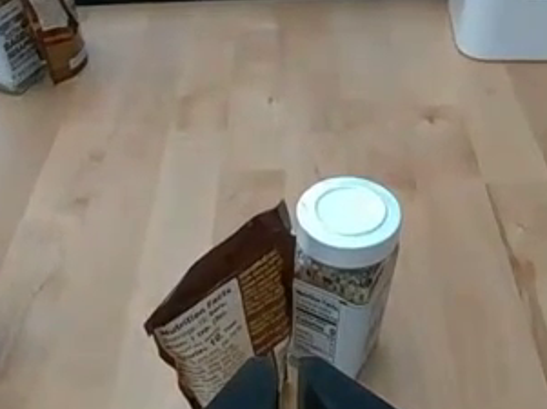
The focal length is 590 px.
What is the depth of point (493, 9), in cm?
47.1
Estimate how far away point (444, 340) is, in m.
0.33
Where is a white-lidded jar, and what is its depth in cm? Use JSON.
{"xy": [346, 220], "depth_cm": 24.6}
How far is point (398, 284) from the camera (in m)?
0.36
